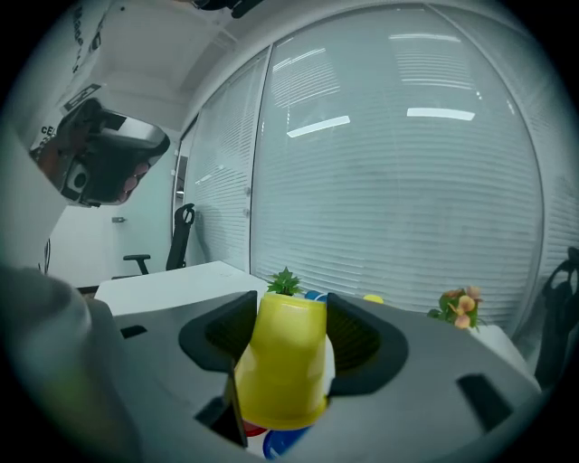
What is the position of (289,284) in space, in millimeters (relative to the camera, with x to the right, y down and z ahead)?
(-2, 152, 360)

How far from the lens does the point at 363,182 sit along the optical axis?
0.352m

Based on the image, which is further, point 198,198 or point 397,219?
point 198,198

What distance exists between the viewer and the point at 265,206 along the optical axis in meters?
0.562

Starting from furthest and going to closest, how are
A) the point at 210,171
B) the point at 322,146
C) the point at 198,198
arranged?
1. the point at 198,198
2. the point at 210,171
3. the point at 322,146

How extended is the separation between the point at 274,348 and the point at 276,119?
0.729 meters

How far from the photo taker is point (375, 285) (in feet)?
1.108

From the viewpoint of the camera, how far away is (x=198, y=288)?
1.360 feet

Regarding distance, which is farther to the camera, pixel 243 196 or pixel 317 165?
pixel 243 196

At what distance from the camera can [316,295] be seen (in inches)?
13.59

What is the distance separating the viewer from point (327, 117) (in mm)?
395

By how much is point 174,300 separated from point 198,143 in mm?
1369

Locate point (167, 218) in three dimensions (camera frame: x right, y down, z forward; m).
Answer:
(-1.890, -0.163, 1.697)

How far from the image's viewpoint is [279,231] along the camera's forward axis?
527 millimetres

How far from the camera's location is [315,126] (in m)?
0.425

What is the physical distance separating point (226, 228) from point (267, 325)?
0.727 metres

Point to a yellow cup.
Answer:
(282, 362)

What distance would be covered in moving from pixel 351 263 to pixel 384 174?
26.7cm
